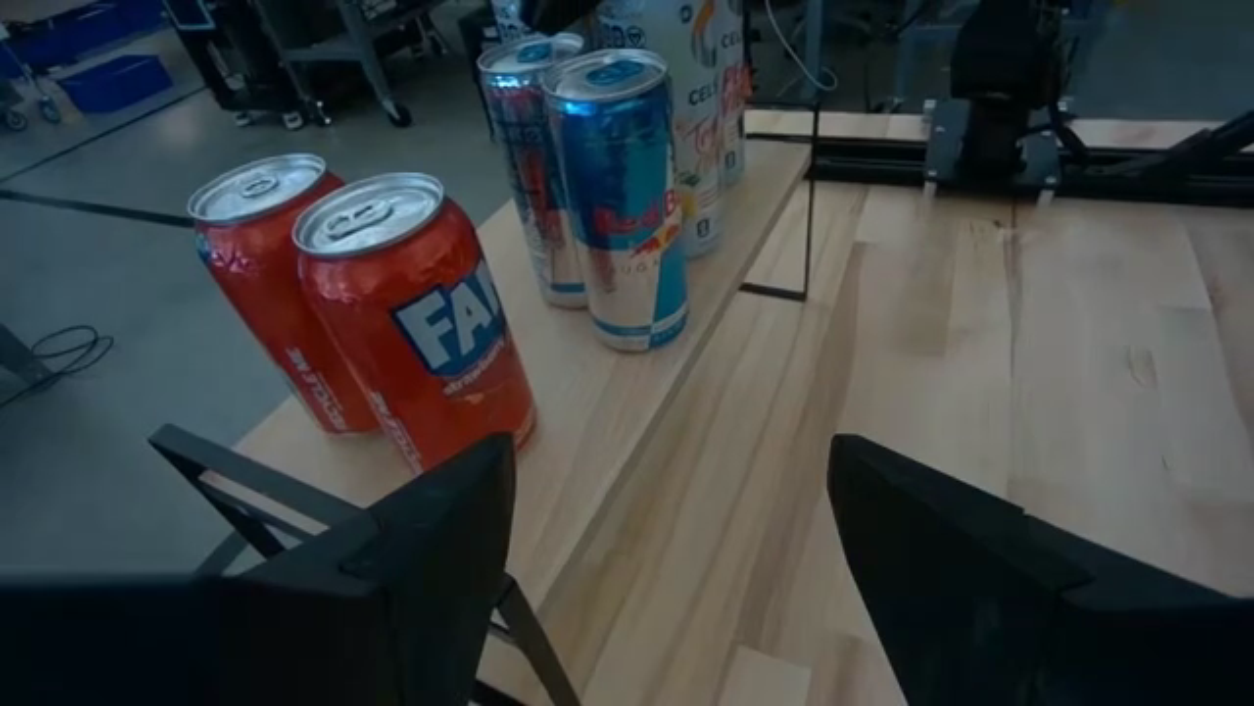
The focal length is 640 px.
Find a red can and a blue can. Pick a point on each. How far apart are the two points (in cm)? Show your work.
Red can: pixel (245, 206), depth ≈ 23.7 cm
Blue can: pixel (608, 89), depth ≈ 24.5 cm
Gap in the image plane ≈ 14.4 cm
Depth gap = 24.5 - 23.7 = 0.8 cm
Straight-line distance = sqrt(gap in the image plane^2 + depth gap^2) = sqrt(14.4^2 + 0.8^2) = 14.4 cm
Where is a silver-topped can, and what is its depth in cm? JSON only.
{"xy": [516, 61], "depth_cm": 28.8}
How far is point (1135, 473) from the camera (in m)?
0.400
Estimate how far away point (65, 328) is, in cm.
236.8
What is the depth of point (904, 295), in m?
0.559
